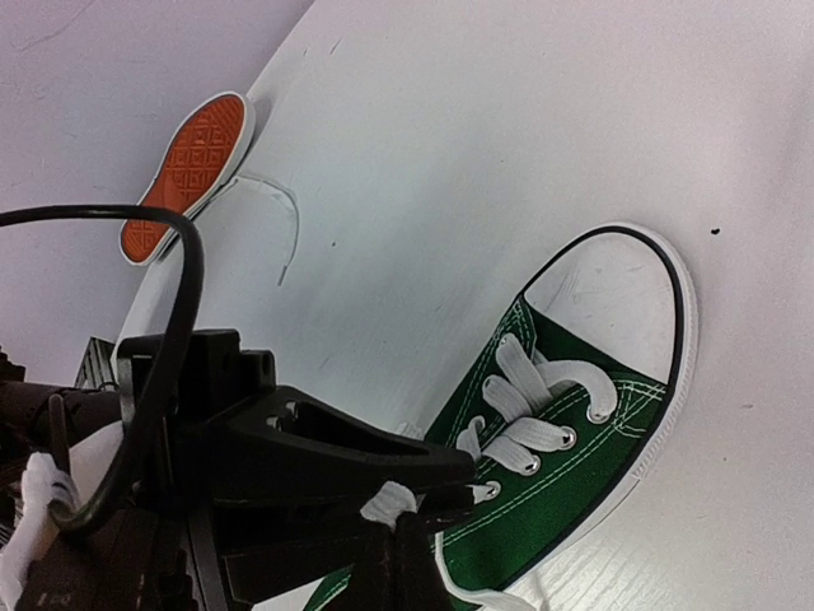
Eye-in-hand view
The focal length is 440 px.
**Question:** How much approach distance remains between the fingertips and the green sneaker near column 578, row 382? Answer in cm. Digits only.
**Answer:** 6.3

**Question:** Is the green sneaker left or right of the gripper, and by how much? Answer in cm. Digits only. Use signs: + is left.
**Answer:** -6.5

